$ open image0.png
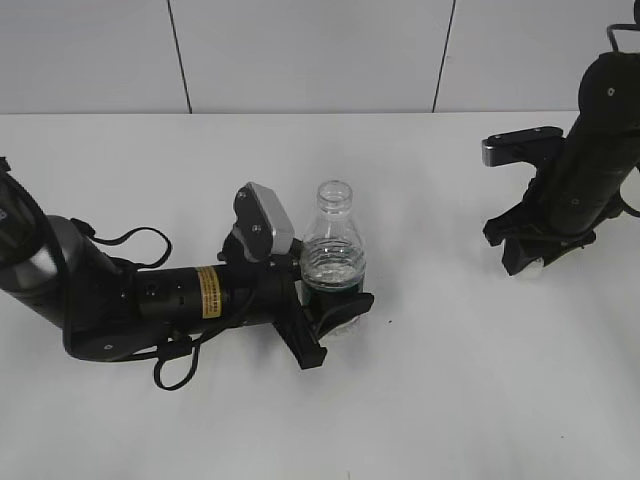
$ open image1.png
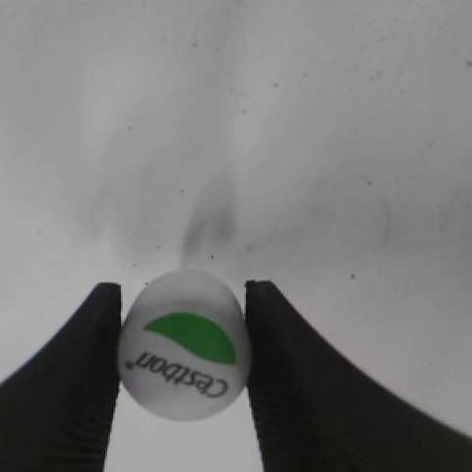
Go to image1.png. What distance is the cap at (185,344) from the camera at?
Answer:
Approximately 101 mm.
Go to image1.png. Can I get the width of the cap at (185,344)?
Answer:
That'd be about 28 mm.
